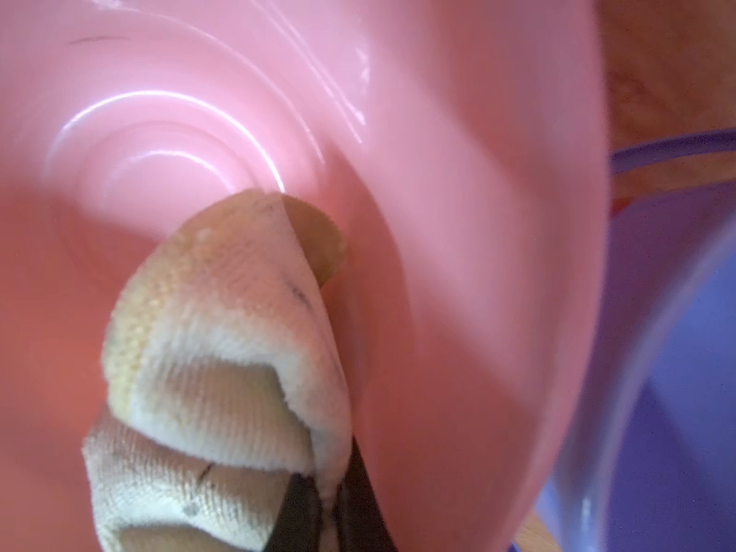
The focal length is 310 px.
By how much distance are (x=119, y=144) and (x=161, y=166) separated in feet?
0.048

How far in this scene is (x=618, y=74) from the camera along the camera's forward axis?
0.919 ft

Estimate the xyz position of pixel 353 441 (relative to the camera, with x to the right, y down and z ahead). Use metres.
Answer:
(-0.004, 0.040, 0.081)

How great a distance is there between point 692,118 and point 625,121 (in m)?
0.062

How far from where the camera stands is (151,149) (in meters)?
0.105

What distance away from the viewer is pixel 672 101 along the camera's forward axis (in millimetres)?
294

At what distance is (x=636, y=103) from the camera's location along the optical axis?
0.287m

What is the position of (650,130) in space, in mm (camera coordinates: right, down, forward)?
(238, -116, 294)

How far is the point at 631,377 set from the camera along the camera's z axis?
91mm

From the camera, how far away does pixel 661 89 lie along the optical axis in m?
0.290

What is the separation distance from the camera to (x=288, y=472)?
7.2cm

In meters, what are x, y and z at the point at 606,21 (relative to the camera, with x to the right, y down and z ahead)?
(0.190, -0.192, 0.272)

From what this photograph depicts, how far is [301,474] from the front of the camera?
0.072 metres

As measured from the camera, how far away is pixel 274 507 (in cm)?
6.9

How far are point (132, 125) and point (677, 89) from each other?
406mm
